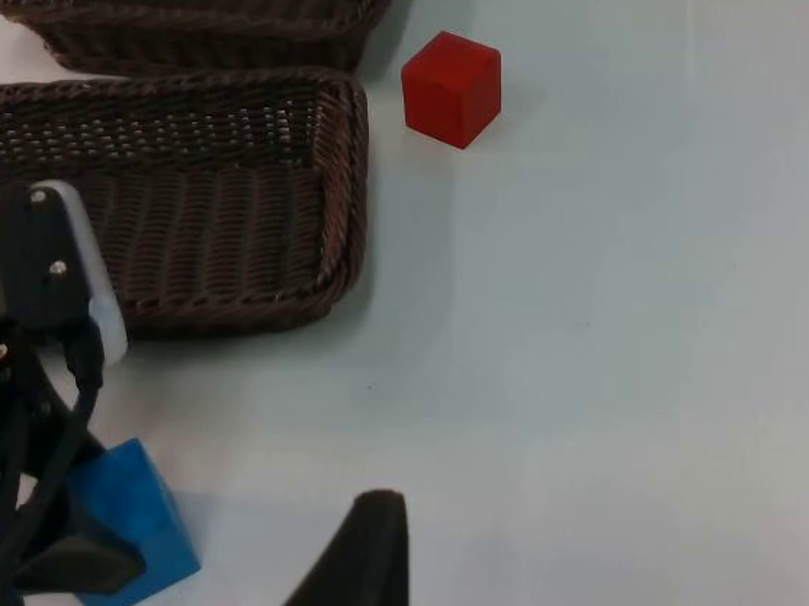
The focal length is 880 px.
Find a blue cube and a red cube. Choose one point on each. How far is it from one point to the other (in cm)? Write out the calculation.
Blue cube: pixel (121, 523), depth ≈ 37.6 cm
Red cube: pixel (450, 87), depth ≈ 55.9 cm
Offset across the image ≈ 26.9 cm
Depth offset = 55.9 − 37.6 = 18.3 cm
Total distance = √(offset across the image² + depth offset²) = √(26.9² + 18.3²) = 32.5 cm
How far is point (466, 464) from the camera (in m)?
0.438
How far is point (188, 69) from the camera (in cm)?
63.6
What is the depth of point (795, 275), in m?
0.507
